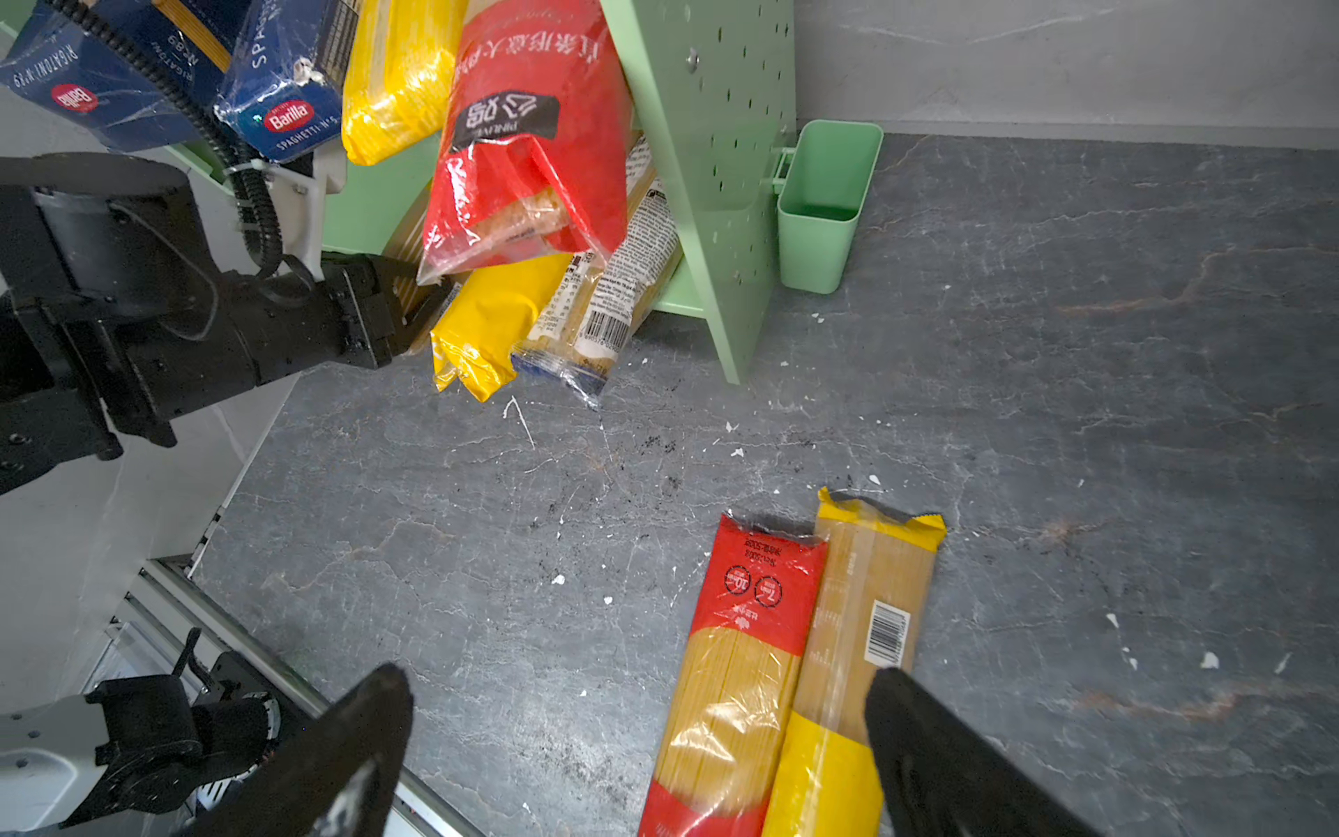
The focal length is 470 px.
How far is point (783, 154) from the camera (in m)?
0.382
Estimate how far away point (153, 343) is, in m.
0.233
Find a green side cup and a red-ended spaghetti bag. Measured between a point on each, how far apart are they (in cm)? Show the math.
Green side cup: at (825, 190), depth ≈ 42.6 cm
Red-ended spaghetti bag: at (527, 184), depth ≈ 16.3 cm
Gap across the image ≈ 23.7 cm
Depth gap = 42.6 − 16.3 = 26.3 cm
Total distance = √(gap across the image² + depth gap²) = √(23.7² + 26.3²) = 35.4 cm
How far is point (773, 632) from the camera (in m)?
0.339
